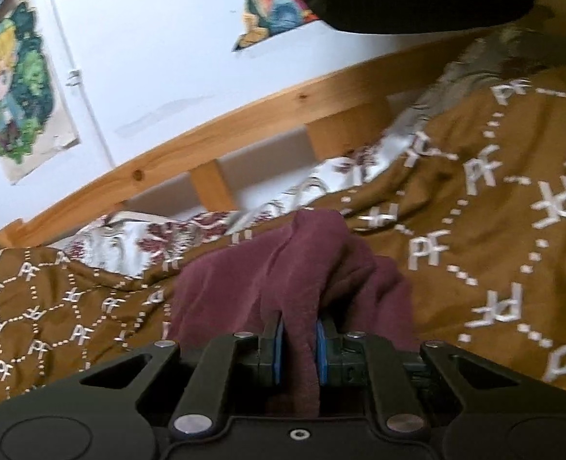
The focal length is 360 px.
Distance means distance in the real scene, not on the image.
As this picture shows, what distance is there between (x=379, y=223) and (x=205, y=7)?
0.468 meters

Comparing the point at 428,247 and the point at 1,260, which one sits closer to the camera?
the point at 428,247

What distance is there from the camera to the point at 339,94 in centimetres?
47.3

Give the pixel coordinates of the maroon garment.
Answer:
(296,265)

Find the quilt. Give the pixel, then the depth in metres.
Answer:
[538, 213], 0.186 metres

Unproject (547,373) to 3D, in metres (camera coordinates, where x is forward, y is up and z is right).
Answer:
(0.126, -0.068, 0.123)

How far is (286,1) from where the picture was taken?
490 mm

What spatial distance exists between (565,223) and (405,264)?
0.126 metres

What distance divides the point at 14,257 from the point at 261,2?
0.588 m

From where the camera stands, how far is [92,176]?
65.9 centimetres

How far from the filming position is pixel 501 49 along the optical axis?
11.52 inches

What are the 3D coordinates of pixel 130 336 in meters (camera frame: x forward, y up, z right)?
(0.392, -0.125, -0.183)

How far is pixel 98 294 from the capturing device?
472mm

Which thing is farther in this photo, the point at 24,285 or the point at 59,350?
the point at 24,285

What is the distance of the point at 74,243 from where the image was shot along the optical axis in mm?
562

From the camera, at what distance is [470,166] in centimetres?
24.6

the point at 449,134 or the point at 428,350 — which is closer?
the point at 428,350

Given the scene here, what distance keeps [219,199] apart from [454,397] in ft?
1.722

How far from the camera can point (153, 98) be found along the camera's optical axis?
58.2 cm
